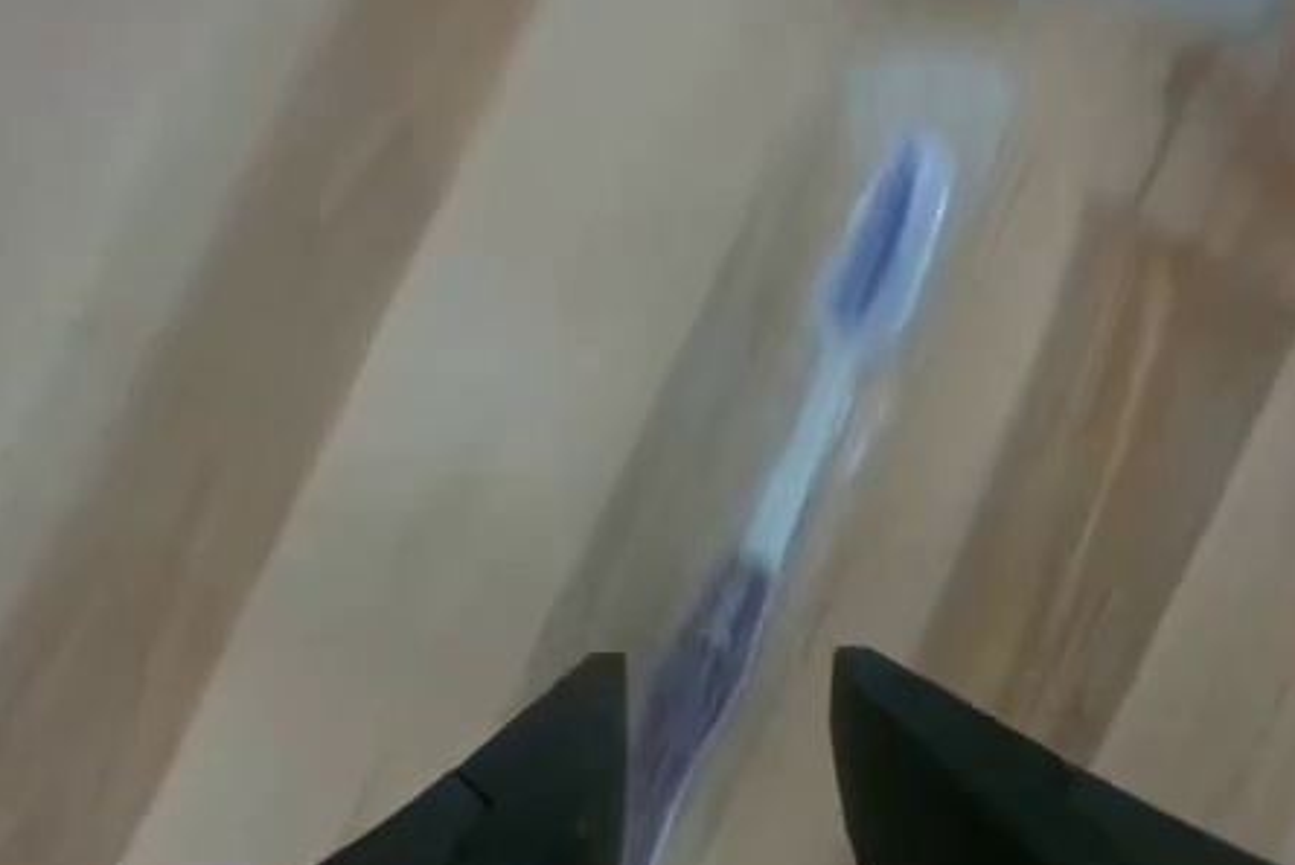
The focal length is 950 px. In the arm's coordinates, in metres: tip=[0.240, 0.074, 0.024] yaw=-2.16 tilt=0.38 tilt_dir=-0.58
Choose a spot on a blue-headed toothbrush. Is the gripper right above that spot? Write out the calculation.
Blue-headed toothbrush: at (807, 473)
Going straight down, the gripper lands at: (719, 640)
Gap right in the picture ≈ 0.014 m
Gap up in the picture ≈ 0.026 m
Picture right, in the arm's axes = (cos(yaw), sin(yaw)) = (cos(-2.16), sin(-2.16)) = (-0.556, -0.831)
Picture up, in the arm's axes = (-sin(yaw), cos(yaw)) = (0.831, -0.556)
Move = gap right × picture right + gap up × picture up = 0.014 × (-0.556, -0.831) + 0.026 × (0.831, -0.556) = (0.014, -0.026) m
Target = tip + move = (0.240, 0.074) + (0.014, -0.026) = (0.254, 0.048) m
Length of the move = √(0.014² + (-0.026)²) = 0.030 m
Lined up (within 0.02 m)? 0.030 ≥ 0.02, so no
